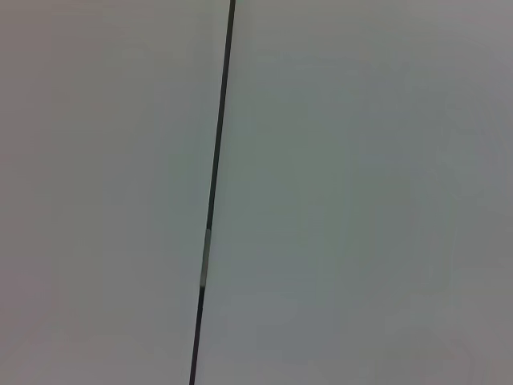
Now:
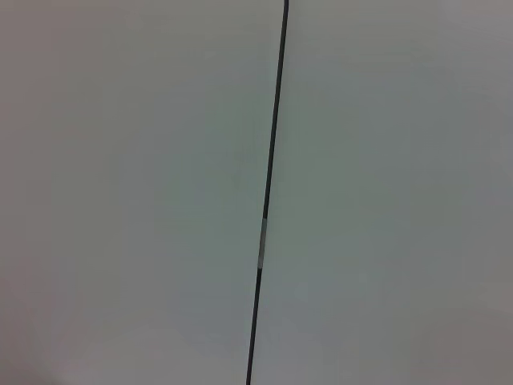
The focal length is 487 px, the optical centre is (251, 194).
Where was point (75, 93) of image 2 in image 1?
out of view
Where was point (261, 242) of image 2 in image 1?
[205, 256]
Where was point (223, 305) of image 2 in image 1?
[159, 328]
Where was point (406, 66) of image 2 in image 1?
[367, 60]
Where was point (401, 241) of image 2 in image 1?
[360, 255]
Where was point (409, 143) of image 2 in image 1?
[369, 146]
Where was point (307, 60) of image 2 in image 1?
[258, 50]
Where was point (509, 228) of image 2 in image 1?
[477, 241]
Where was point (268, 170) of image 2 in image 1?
[213, 174]
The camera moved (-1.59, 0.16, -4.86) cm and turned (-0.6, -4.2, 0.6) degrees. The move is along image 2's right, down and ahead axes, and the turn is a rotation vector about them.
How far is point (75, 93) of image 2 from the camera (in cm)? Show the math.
Match in image 1: out of view, so can't triangulate
Depth ~ 41.6 cm
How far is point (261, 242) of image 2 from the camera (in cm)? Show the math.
Match in image 1: (205, 256)
Lens distortion: small
Without the rotation = (205, 256) rotated by (0.6, 4.2, -0.6) degrees = (241, 251)
Parallax in x = 241 - 261 = -20 px
Pixels from centre = 241 - 251 = -10 px
Depth = (focal length * move right - pixels from centre * move ahead) / parallax = (487 * (-1.59) - (-10) * (-4.86)) / (-20) = (-774.33 - 48.6) / (-20) = -822.93 / (-20) = 41.1 cm
